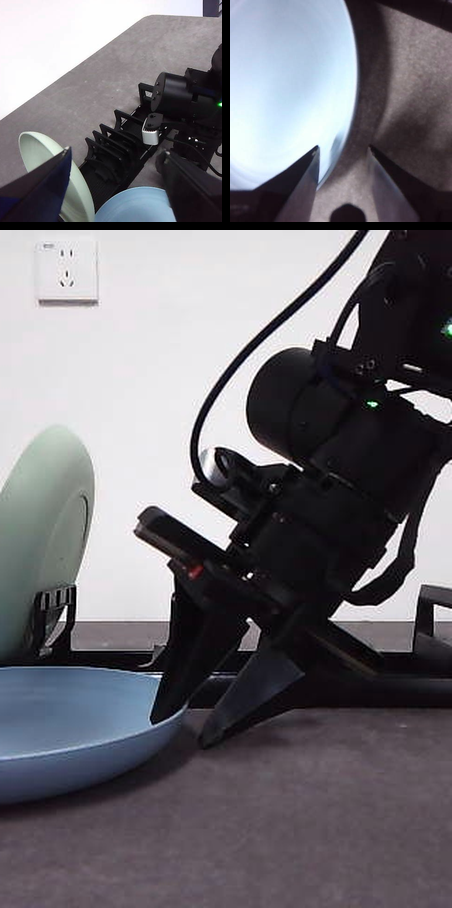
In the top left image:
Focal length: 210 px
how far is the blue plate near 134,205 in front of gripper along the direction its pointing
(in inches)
Roughly 7.5 inches
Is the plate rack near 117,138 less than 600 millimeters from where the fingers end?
Yes
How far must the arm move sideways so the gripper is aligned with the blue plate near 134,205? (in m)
0.036 meters to the right
